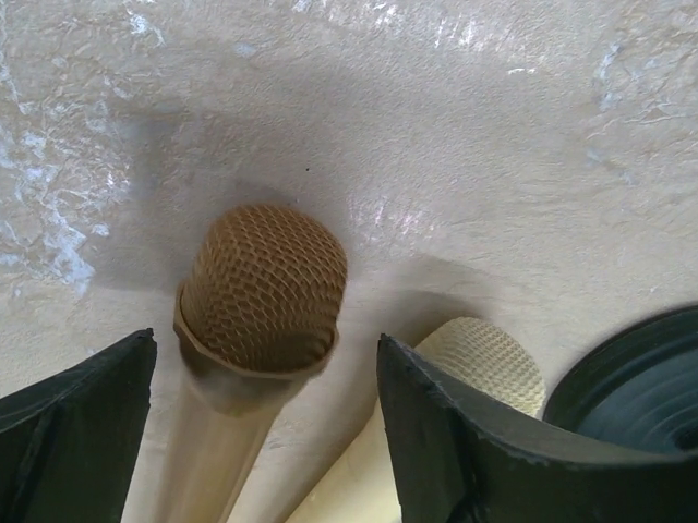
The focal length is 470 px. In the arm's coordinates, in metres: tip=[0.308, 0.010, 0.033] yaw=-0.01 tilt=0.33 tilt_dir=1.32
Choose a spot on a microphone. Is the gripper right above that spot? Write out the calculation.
Microphone: at (263, 286)
Going straight down, the gripper lands at: (266, 342)
Offset right in the picture: about 0.000 m
Offset up in the picture: about 0.026 m
Picture right, in the arm's axes = (cos(yaw), sin(yaw)) = (cos(-0.01), sin(-0.01)) = (1.000, -0.010)
Picture up, in the arm's axes = (-sin(yaw), cos(yaw)) = (0.010, 1.000)
Move = offset right * picture right + offset up * picture up = 0.000 * (1.000, -0.010) + 0.026 * (0.010, 1.000) = (0.000, 0.026) m
New position = tip + move = (0.308, 0.010) + (0.000, 0.026) = (0.308, 0.036) m
Length of the move = sqrt(0.000^2 + 0.026^2) = 0.026 m
Lined up (within 0.02 m)? 0.026 >= 0.02, so no
